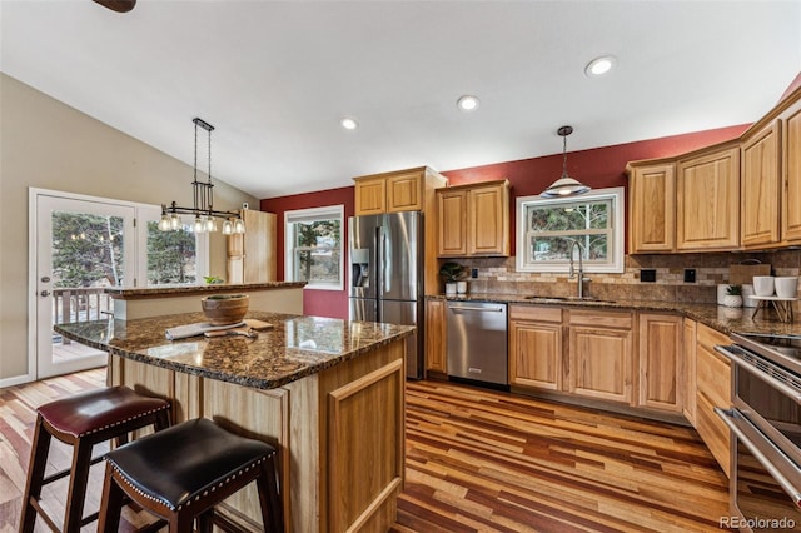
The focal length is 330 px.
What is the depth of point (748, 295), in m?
2.569
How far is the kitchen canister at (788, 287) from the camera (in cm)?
197.0
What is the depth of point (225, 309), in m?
1.636
